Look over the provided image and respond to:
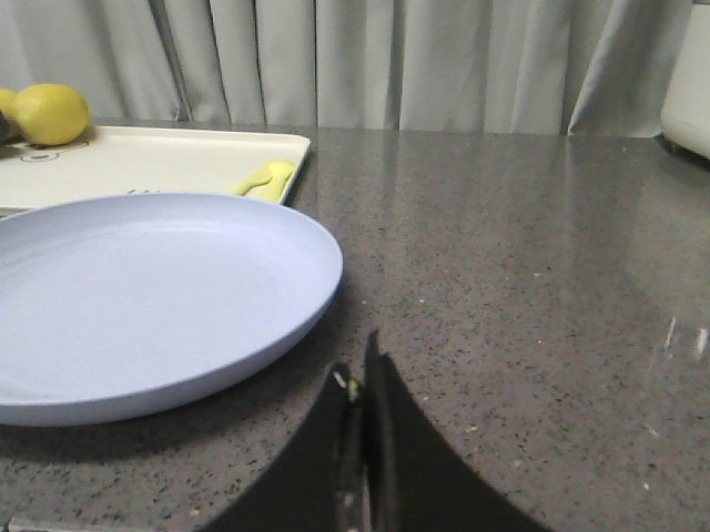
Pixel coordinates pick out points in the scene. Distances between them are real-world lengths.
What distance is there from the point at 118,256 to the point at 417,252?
20.0 cm

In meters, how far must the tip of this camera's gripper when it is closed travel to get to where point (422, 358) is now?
0.16

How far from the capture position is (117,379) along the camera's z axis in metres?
0.25

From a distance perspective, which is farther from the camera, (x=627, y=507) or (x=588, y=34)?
(x=588, y=34)

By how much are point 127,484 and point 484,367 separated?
16.4 cm

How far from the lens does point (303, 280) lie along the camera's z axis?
31.9 cm

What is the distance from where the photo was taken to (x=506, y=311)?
1.034 ft

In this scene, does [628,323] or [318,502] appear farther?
[628,323]

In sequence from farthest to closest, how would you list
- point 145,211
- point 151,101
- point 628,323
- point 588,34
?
1. point 151,101
2. point 588,34
3. point 145,211
4. point 628,323

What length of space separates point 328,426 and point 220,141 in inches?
23.17

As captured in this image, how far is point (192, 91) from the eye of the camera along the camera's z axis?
738mm

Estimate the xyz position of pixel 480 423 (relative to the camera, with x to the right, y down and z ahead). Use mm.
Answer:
(55, 72, 232)

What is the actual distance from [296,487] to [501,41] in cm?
70.9

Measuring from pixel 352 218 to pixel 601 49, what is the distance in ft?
1.44

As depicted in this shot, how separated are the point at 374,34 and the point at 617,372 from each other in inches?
21.41

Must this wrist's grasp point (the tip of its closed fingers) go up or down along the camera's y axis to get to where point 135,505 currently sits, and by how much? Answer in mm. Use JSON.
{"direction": "down", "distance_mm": 56}

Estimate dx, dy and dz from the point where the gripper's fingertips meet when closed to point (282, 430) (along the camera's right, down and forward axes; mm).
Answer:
(-31, 41, 109)

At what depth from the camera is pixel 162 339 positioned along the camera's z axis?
280 millimetres

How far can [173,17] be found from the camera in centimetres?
69.2

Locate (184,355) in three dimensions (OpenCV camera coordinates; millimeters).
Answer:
(-81, 50, 266)

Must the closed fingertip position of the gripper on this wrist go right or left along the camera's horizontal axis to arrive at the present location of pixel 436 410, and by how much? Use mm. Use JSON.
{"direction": "right", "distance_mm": 34}

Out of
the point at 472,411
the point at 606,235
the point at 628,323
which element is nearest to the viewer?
the point at 472,411

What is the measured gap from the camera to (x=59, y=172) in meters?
0.52

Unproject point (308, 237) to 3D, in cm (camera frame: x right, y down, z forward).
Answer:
(-2.7, -1.0, 34.3)

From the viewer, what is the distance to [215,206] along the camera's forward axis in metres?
0.39

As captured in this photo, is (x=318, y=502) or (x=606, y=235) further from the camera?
(x=606, y=235)

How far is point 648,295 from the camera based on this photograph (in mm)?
336
